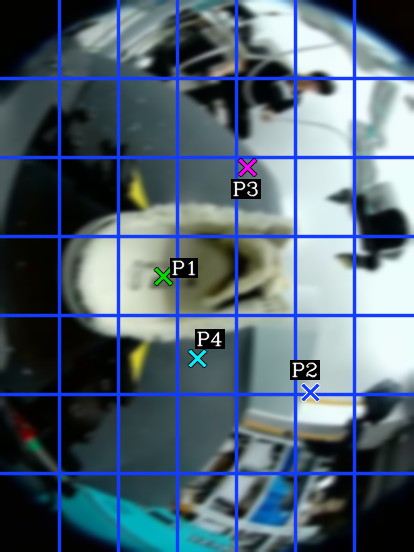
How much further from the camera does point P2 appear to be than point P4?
115.6 cm behind.
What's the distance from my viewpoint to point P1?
Roughly 11.6 cm.
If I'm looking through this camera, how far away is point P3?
Point P3 sits about 32.0 cm away.
